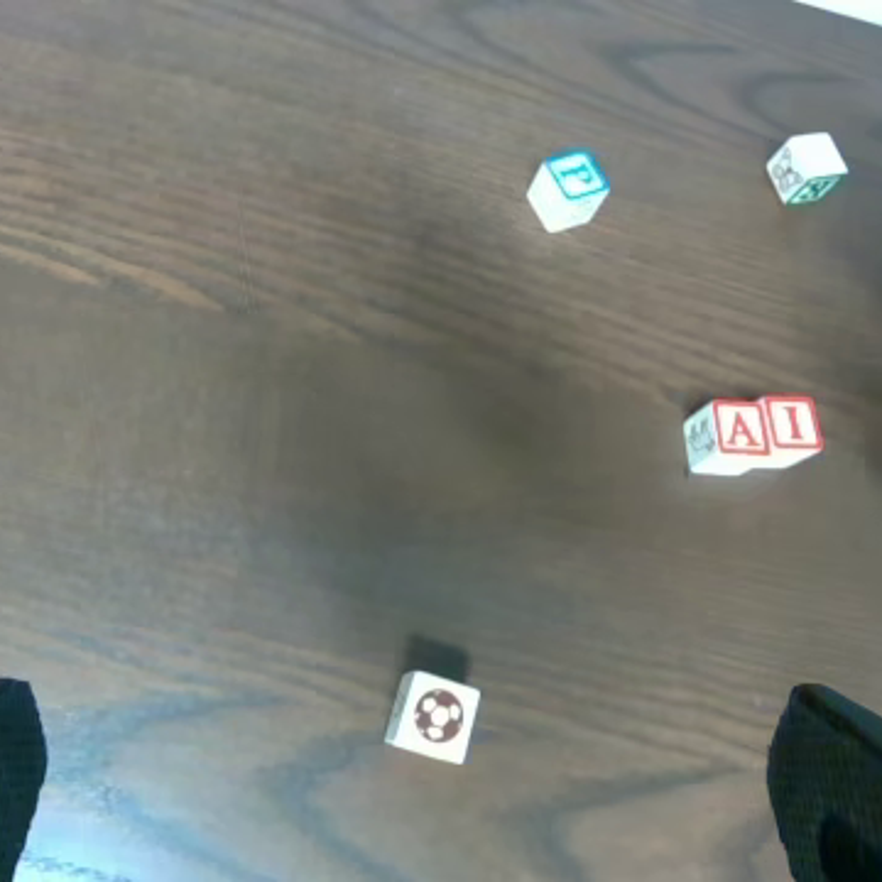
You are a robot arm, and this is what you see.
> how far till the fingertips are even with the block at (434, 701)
0.180 metres
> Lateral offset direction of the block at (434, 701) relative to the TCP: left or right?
right
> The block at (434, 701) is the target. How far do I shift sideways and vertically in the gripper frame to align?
right 0.015 metres, then down 0.172 metres
